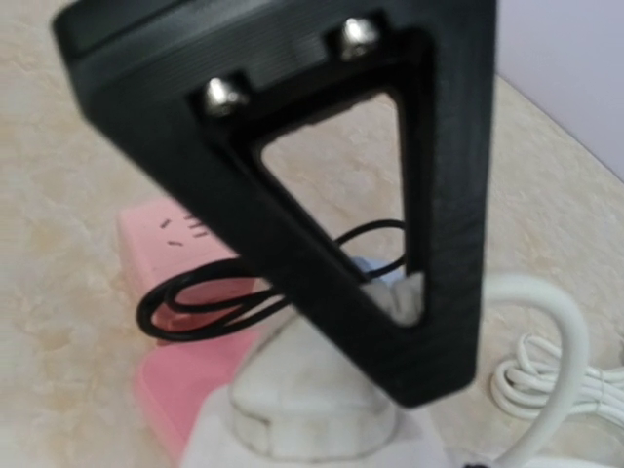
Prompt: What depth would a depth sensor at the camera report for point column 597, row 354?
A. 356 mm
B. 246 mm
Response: A. 356 mm

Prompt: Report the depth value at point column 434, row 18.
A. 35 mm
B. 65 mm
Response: B. 65 mm

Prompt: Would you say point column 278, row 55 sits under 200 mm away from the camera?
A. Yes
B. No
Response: A. Yes

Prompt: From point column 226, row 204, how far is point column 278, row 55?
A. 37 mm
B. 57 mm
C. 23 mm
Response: C. 23 mm

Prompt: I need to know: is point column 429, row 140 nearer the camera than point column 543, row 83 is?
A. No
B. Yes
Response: B. Yes

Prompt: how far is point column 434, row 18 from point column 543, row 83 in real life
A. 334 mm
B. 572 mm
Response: B. 572 mm

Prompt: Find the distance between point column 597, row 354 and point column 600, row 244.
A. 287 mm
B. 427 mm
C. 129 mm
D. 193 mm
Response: C. 129 mm

